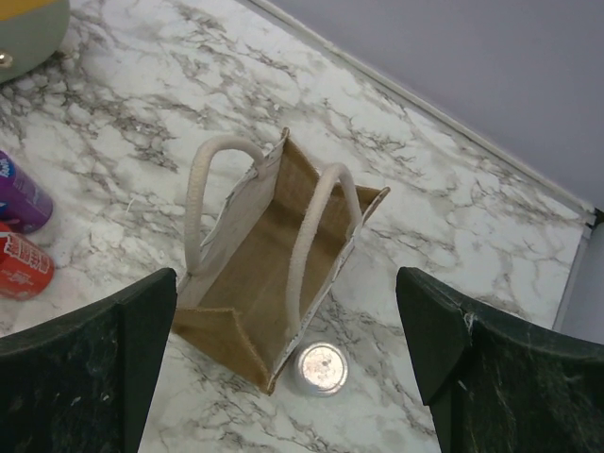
Operator: how far is the red can @ 25,268 off the gripper centerline, left or right? Roughly is fine. Reply in plain English.
Robot: Best guess: 28 cm to the left.
Operator: Along the approach vector, what's the offset from the TCP to the canvas bag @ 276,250? Roughly is fine. Reply in plain English.
Robot: 21 cm forward.
Operator: Test item: indicate whether the canvas bag is located left or right of the gripper. Reply in plain English.
Robot: Pretty sure it's left.
Operator: Lateral shift needed to align the end effector with the purple Fanta can @ 25,207? Roughly is fine. Reply in plain English.
Robot: 30 cm to the left to line up with the purple Fanta can @ 25,207.
Operator: Estimate the camera's range to the red can @ 25,268. Roughly is fine. Reply in plain English.
Robot: Close to 38 cm.
